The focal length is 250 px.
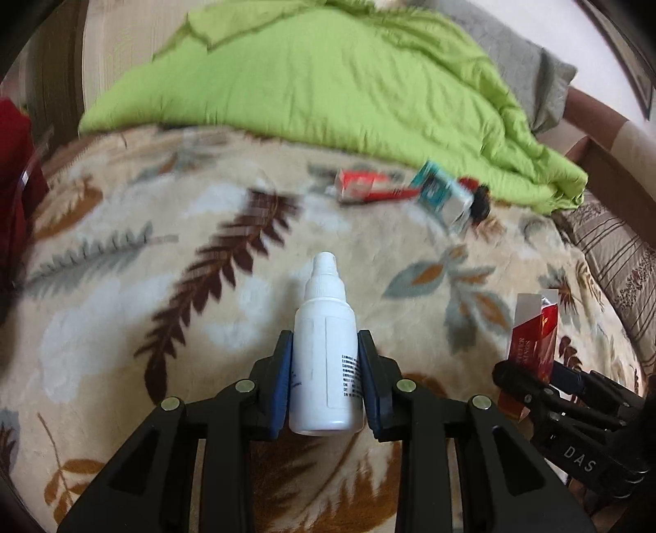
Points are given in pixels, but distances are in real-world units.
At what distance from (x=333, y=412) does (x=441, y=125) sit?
551 mm

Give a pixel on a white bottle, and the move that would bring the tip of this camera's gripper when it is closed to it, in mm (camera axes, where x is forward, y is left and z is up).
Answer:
[326,361], offset (-36, 0, 1)

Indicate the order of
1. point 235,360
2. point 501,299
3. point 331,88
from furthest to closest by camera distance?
1. point 331,88
2. point 501,299
3. point 235,360

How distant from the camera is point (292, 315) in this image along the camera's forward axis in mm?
163

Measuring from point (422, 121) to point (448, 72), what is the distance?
238 millimetres

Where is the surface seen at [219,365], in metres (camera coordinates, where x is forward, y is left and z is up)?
(0.127, 0.060, -0.052)

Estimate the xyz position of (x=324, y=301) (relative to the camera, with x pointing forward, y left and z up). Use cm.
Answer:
(11.3, 0.1, -1.3)

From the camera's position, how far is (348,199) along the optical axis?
0.869 ft

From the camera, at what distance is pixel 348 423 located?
8.2cm

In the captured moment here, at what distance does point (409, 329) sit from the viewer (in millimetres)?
173

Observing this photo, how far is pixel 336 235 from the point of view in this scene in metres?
0.227

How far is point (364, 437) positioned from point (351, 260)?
5.41 inches

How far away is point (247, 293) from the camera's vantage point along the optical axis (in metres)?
0.165

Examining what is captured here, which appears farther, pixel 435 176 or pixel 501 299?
pixel 435 176

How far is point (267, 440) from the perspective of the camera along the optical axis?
6.6 centimetres

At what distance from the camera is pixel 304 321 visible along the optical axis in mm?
109

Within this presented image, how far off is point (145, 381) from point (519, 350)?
22.8 cm

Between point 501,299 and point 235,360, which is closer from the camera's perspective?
point 235,360
